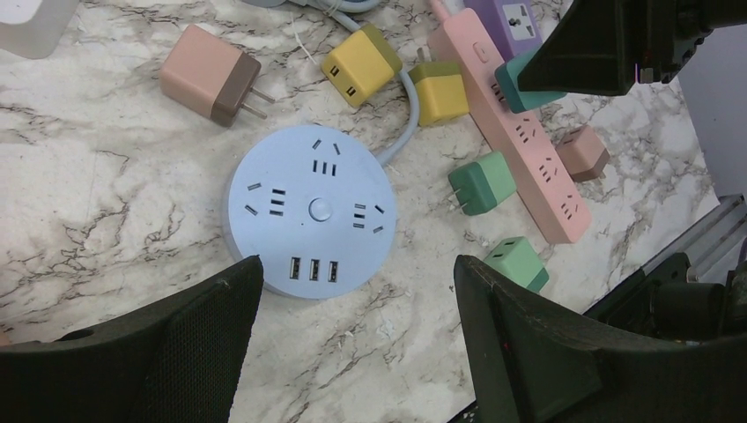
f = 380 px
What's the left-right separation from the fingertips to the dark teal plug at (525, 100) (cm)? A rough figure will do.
Maybe 13 cm to the right.

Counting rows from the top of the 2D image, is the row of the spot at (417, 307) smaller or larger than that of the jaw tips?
The row number is larger for the spot at (417, 307).

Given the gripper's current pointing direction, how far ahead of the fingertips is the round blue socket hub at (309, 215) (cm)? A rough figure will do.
Roughly 7 cm ahead of the tips.

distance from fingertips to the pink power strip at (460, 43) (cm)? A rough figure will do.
It's 24 cm.

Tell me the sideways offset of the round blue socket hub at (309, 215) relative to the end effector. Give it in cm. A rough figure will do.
About 3 cm to the left.

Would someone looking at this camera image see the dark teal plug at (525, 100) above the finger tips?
Yes.

